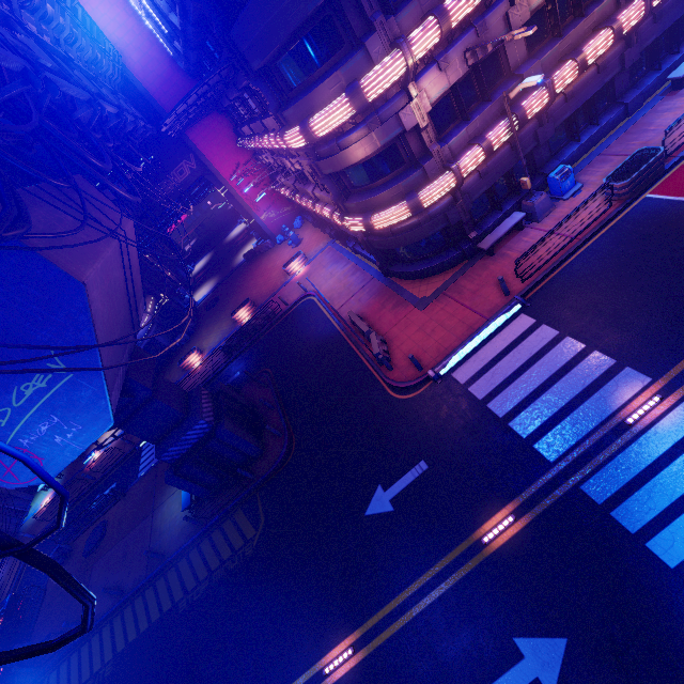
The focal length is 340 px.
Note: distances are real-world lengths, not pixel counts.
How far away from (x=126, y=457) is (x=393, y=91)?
3016 cm

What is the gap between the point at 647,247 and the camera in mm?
12547

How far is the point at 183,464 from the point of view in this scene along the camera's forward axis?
1661 cm

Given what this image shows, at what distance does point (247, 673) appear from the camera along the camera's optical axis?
11.6m

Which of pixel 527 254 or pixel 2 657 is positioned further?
pixel 527 254

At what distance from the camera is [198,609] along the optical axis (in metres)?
14.4

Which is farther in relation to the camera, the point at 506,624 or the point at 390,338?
the point at 390,338

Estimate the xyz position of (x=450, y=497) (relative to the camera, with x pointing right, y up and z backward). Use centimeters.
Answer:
(357, -512, -1125)

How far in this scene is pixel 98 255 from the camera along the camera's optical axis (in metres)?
11.5

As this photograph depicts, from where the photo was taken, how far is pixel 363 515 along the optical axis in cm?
1262

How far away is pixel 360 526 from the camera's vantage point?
12.4 metres

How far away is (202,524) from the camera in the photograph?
17047 millimetres

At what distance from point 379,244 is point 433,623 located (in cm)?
1565

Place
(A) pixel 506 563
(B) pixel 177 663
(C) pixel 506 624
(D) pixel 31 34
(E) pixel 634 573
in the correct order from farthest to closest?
(B) pixel 177 663
(D) pixel 31 34
(A) pixel 506 563
(C) pixel 506 624
(E) pixel 634 573

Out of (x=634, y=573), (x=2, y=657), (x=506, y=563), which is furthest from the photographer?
(x=506, y=563)

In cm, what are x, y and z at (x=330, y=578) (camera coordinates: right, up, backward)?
(-39, -825, -1191)

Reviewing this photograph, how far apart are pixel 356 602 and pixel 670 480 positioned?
31.1ft

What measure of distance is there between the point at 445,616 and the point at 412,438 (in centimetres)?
547

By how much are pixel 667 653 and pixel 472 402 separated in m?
7.34

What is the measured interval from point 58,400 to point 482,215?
19.2 meters

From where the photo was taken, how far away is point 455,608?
371 inches

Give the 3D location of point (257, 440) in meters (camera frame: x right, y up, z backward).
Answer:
(-4.42, -5.14, -17.78)
